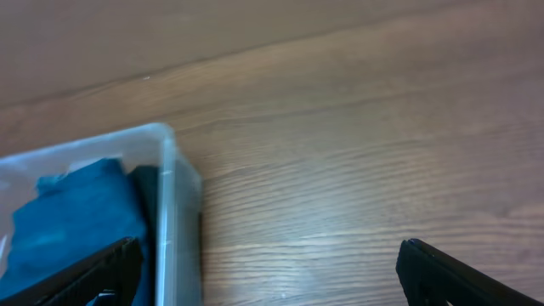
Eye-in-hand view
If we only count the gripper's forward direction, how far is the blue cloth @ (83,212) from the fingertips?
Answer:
Around 20.5cm.
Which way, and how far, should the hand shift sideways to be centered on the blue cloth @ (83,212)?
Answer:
Left by 23.3cm.
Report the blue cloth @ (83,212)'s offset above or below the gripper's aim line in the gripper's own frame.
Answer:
Down by 14.0cm.
